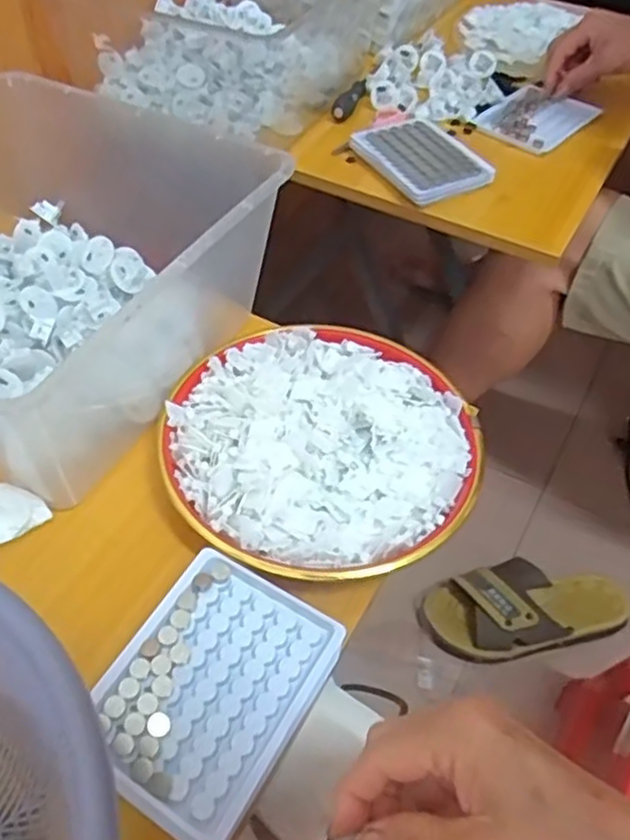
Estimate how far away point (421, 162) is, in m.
0.738
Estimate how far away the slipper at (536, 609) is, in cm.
92.0
